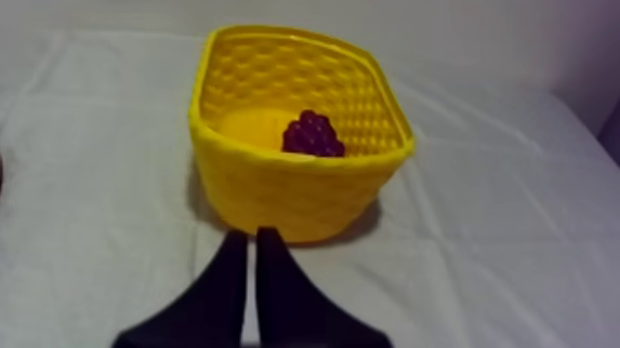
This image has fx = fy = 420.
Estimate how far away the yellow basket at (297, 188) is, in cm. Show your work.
Physical size ≈ 16.3 cm
Edges: (188, 111), (403, 161)
Apparent size = sqrt((403 - 188)^2 + (161 - 111)^2) = 221 px
Depth = focal length * physical size / apparent size = 420 * 16.3 / 221 = 31.0 cm
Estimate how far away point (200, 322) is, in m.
0.07
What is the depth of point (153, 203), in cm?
36.3
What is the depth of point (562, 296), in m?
0.34
